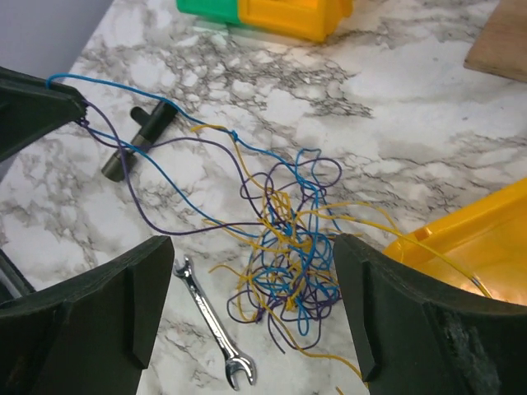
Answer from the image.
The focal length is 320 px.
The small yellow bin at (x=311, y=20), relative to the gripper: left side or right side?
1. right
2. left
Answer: 1.
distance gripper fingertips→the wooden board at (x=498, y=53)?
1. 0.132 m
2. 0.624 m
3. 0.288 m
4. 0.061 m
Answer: 3.
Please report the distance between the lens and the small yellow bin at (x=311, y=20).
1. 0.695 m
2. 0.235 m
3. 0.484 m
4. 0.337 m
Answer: 4.
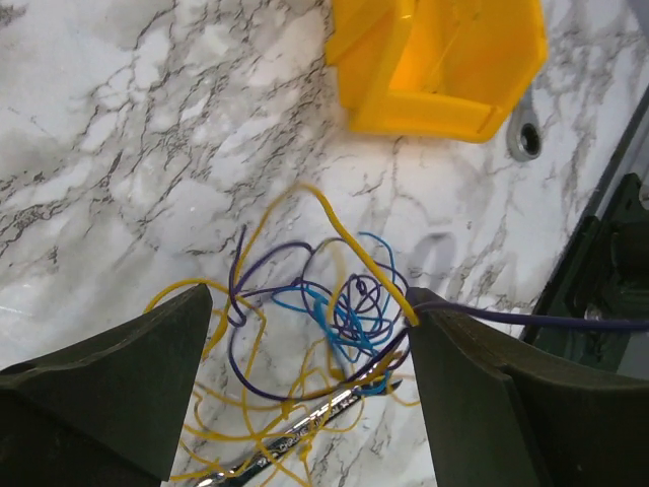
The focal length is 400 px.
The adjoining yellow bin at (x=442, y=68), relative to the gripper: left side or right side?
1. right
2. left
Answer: 1.
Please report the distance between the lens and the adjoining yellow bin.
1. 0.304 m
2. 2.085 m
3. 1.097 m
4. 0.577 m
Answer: 1.
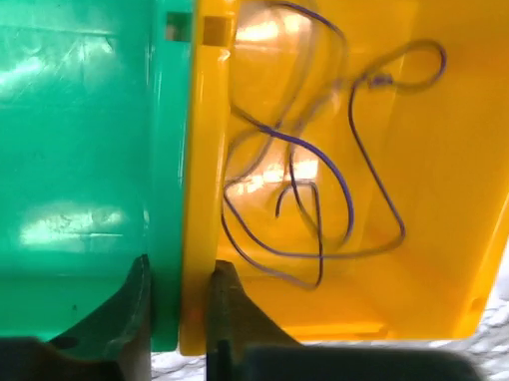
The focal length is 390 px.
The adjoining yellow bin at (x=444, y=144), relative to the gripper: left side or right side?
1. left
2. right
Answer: 2.
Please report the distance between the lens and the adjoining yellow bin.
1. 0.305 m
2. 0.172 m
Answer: 2.
